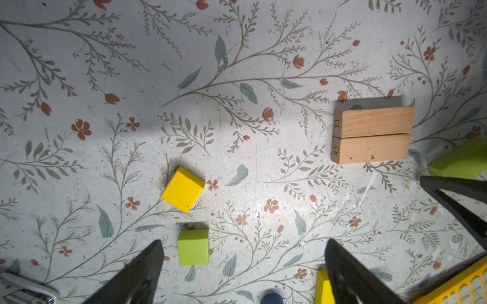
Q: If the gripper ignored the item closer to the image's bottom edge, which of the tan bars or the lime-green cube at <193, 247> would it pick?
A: the tan bars
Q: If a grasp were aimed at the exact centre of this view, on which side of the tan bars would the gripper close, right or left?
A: left
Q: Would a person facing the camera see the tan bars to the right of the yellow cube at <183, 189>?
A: no
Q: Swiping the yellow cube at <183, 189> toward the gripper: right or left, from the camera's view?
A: right
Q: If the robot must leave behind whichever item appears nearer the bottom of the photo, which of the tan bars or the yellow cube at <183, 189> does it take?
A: the tan bars
